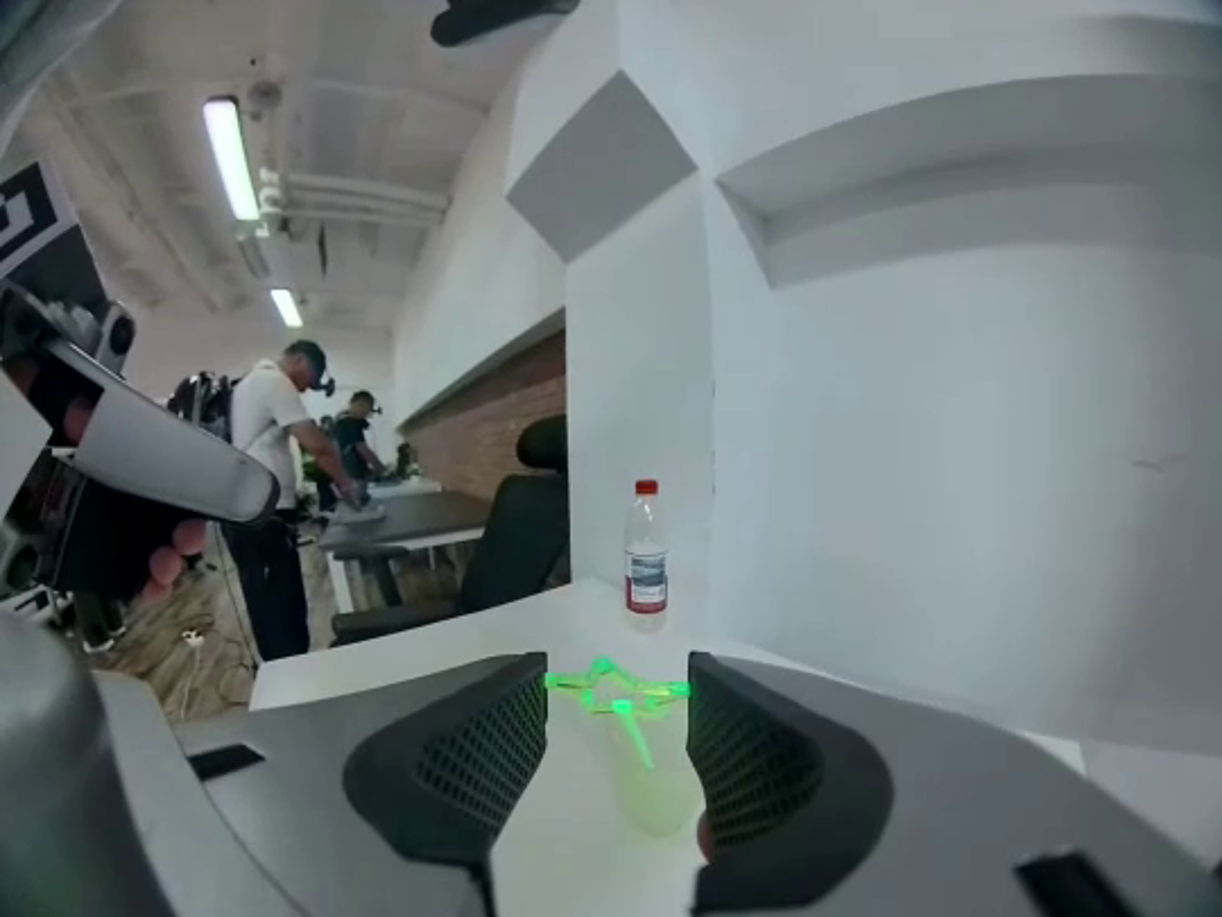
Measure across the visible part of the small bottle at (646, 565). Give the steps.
Physical span ≈ 20.8 cm
Edges: (646, 481), (646, 630)
Apparent span = 630 - 481 = 149 px
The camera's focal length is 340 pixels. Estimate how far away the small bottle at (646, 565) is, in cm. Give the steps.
Distance from the camera = focal length * physical span / apparent span = 340 * 20.8 / 149 = 47.5 cm
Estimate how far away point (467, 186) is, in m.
1.64
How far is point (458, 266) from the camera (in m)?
1.69
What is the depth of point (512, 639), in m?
0.45
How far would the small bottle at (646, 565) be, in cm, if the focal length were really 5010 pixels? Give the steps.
Distance from the camera = focal length * physical span / apparent span = 5010 * 20.8 / 149 = 699.4 cm
